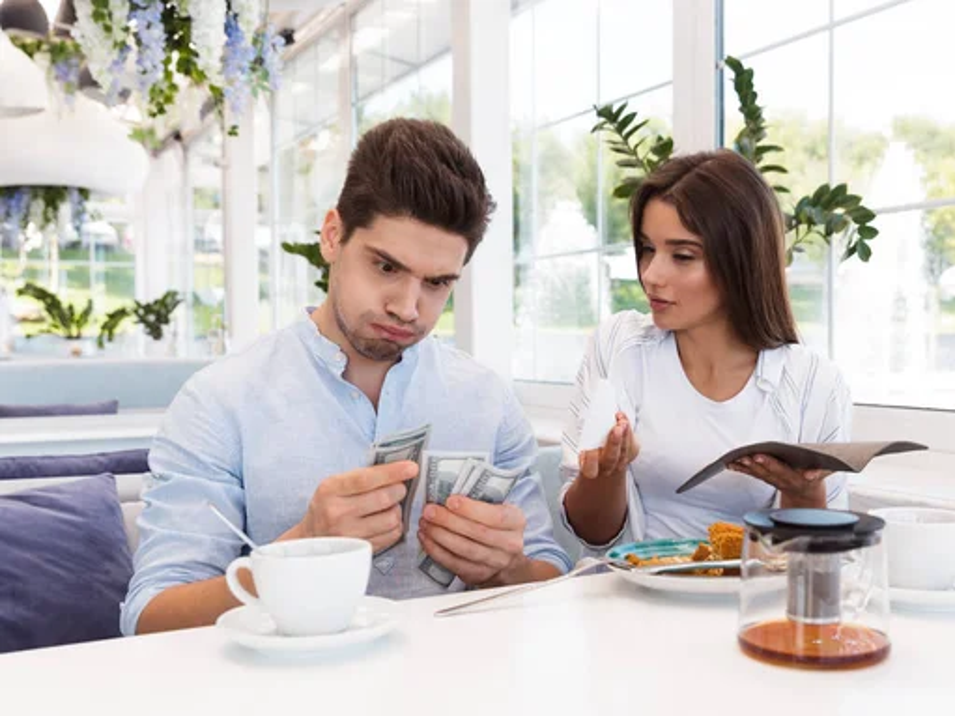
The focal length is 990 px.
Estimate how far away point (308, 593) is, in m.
0.893
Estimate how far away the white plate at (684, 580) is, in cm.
105.9
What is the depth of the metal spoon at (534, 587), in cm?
111.2
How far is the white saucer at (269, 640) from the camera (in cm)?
92.1
